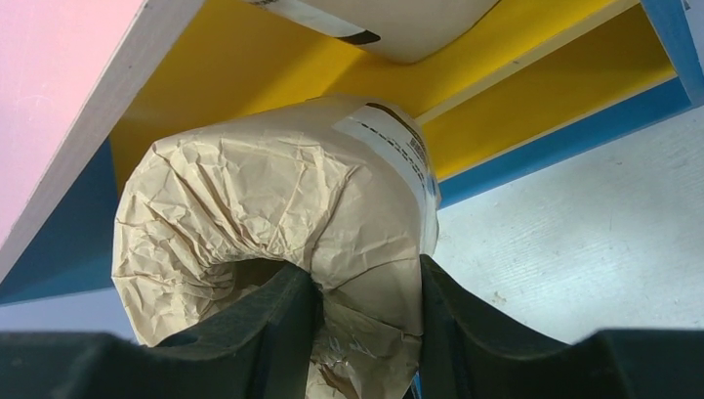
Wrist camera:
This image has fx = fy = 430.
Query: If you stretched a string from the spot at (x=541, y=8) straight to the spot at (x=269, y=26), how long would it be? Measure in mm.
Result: I get 181 millimetres.
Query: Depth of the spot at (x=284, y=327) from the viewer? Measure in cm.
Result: About 8.9 centimetres.
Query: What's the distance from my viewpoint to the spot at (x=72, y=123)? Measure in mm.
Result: Approximately 140 millimetres.
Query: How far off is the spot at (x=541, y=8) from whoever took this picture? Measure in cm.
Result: Maybe 16.2 centimetres.
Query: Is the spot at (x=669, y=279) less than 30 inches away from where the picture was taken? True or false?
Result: True
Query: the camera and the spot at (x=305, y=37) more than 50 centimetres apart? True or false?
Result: False
